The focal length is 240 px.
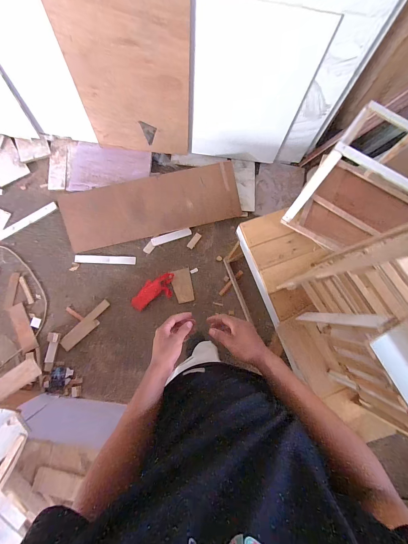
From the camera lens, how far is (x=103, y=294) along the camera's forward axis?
1429 millimetres

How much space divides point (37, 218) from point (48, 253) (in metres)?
0.221

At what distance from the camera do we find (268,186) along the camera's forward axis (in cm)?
152.4

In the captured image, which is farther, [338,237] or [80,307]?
[80,307]

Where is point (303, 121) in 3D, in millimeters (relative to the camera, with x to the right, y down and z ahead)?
(527, -794, 1274)

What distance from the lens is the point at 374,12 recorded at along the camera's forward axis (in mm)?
901

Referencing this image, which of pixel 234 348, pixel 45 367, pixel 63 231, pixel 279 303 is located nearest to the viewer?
pixel 234 348

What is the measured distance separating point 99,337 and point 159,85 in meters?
1.321

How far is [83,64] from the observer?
1.066m

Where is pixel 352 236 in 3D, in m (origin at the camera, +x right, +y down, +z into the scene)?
(0.540, -0.128, 0.877)

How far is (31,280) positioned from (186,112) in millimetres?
1257

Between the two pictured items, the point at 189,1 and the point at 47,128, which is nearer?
the point at 189,1

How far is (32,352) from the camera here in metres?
1.321

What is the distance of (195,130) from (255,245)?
3.095ft

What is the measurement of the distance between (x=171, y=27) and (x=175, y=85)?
7.83 inches

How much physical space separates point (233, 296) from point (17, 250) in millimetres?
1291

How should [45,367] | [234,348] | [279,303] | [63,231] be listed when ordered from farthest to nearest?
[63,231], [45,367], [279,303], [234,348]

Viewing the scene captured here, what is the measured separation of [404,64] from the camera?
1.123m

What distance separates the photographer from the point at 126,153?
1458 mm

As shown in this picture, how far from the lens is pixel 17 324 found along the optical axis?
4.393ft

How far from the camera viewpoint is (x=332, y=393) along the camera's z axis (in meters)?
0.796

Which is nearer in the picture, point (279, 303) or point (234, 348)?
point (234, 348)

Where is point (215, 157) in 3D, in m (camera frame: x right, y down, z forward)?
(0.072, -0.738, 1.555)
